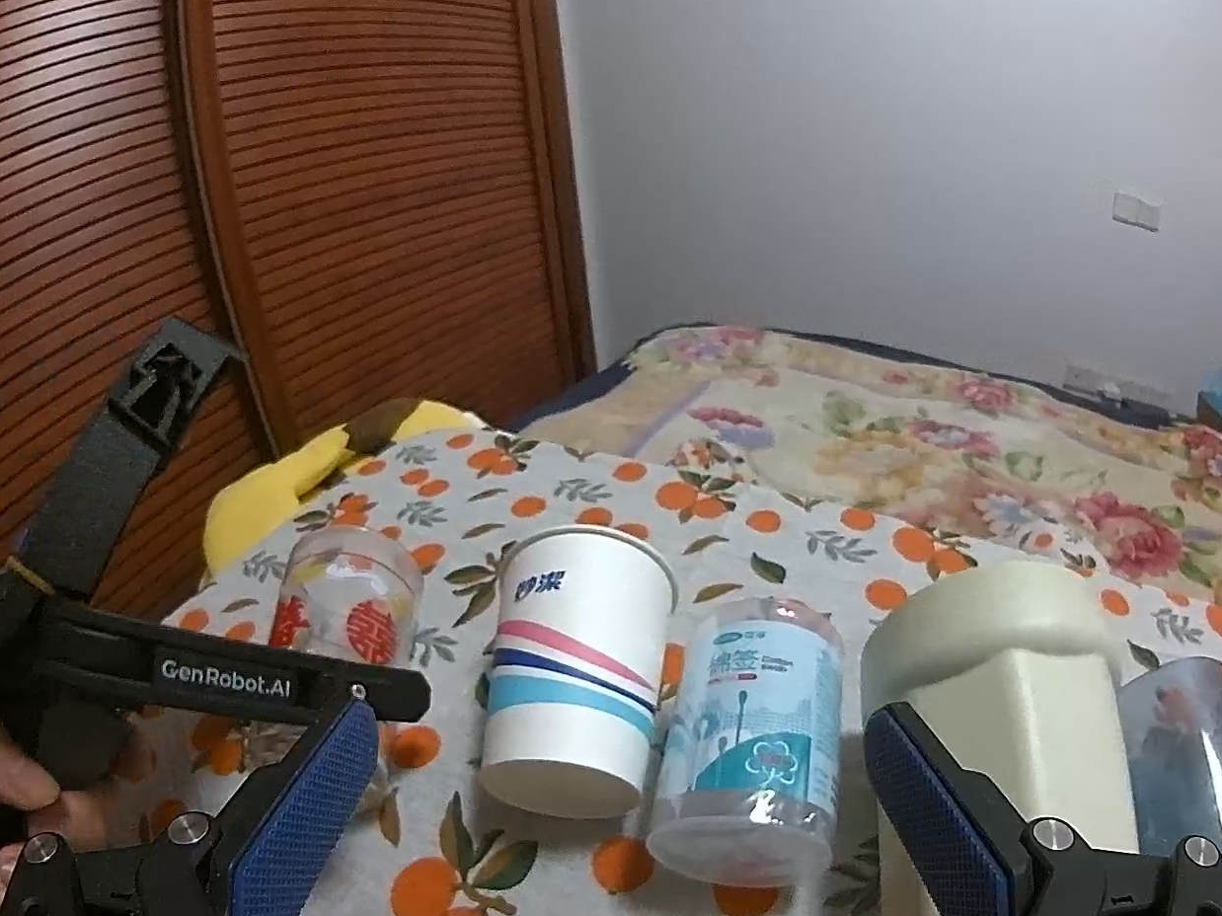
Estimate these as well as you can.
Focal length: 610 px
The striped paper cup at (586, 593) — how wide is it in reality?
Approximately 5.3 centimetres.

What is the true length of the striped paper cup at (586, 593), not its size in pixels?
Approximately 9.9 centimetres.

